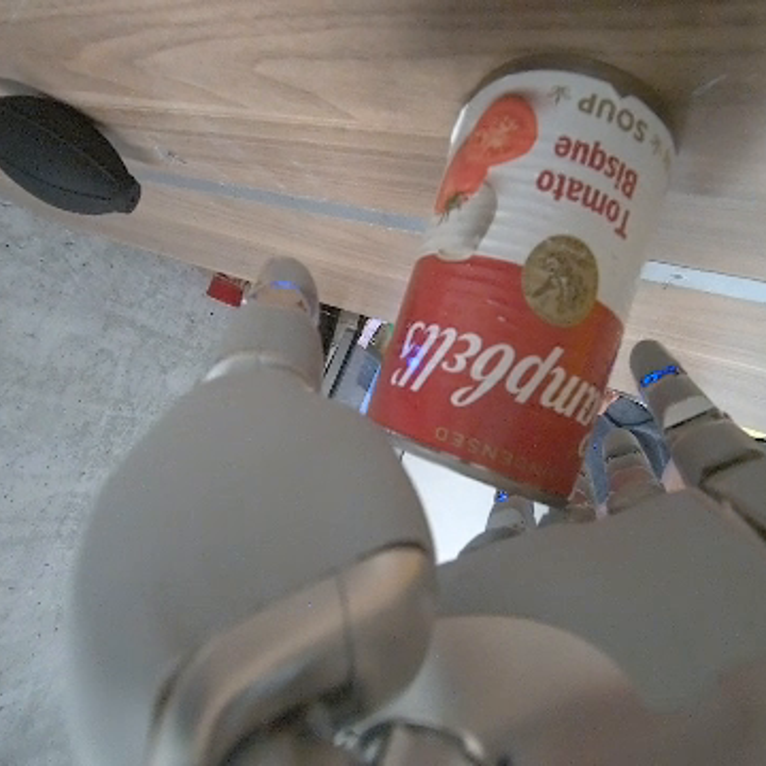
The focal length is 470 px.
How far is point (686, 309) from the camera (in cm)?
23.4
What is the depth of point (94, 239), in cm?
87.1
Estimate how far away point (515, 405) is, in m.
0.115
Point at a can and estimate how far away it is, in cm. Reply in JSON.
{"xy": [507, 337], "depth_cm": 11.5}
